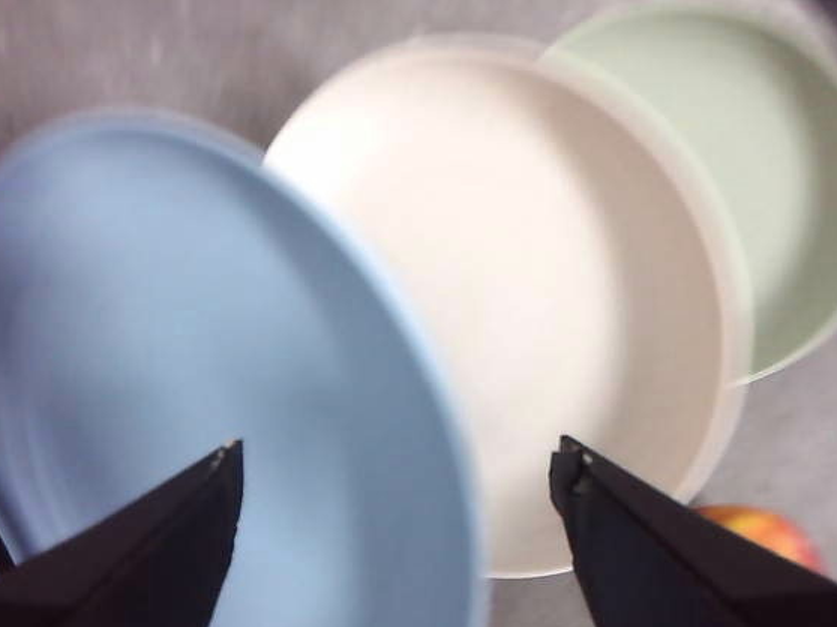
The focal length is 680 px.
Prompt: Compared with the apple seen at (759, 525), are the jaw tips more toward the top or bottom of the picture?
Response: top

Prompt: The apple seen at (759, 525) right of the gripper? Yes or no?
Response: yes

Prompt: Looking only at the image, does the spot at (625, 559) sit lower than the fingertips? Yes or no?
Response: yes

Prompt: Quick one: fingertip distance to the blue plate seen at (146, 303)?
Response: around 11.7 cm

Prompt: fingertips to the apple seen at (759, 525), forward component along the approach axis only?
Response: around 16.9 cm

